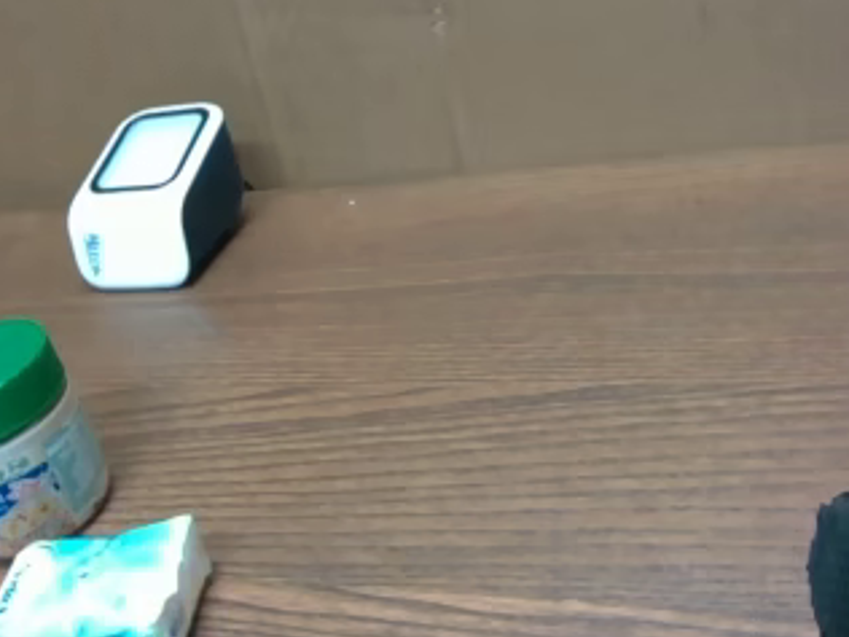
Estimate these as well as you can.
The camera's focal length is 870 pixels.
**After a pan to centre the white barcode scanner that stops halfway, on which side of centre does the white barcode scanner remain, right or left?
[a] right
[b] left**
b

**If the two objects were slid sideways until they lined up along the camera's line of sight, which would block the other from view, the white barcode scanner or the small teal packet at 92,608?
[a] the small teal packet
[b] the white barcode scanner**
a

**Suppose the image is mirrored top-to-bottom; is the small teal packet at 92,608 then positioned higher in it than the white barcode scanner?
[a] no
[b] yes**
b

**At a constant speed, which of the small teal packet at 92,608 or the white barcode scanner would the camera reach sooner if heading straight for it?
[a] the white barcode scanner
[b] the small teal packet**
b

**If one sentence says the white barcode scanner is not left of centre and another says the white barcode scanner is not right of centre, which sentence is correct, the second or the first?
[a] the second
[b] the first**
a

